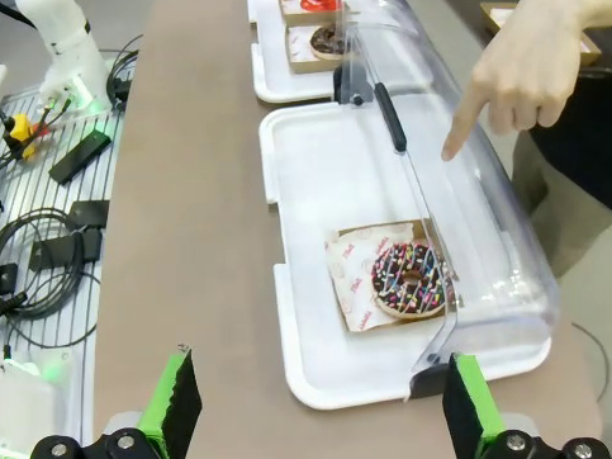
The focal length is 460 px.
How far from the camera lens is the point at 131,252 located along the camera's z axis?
23.84 inches

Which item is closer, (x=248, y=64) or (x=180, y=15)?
(x=248, y=64)

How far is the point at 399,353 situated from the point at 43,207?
773 millimetres

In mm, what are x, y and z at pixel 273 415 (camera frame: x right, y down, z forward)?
(-36, 202, 474)

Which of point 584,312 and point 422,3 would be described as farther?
point 422,3

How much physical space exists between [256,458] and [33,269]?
1.909 ft

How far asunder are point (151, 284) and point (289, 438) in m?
0.27

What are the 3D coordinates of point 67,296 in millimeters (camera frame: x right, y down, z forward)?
(-418, 113, 731)

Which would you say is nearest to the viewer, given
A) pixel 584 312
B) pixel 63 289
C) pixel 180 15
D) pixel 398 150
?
pixel 398 150

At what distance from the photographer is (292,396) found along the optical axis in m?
0.48

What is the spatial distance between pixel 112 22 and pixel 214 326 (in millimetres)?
2848

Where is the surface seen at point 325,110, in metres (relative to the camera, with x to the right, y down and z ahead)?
(0.030, -0.185, 0.706)

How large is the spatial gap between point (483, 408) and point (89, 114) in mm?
1107

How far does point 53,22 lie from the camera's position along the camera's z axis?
2.683 ft

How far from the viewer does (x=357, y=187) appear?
637mm

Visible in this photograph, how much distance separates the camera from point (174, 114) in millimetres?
763

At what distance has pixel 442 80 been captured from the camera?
20.51 inches

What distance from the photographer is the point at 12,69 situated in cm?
243.5

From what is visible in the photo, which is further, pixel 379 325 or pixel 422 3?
pixel 422 3

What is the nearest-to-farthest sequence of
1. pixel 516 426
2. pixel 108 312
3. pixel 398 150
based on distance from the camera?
pixel 516 426
pixel 398 150
pixel 108 312

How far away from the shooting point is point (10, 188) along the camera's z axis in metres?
0.90

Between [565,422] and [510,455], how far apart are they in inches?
18.33

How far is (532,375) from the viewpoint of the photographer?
473 millimetres
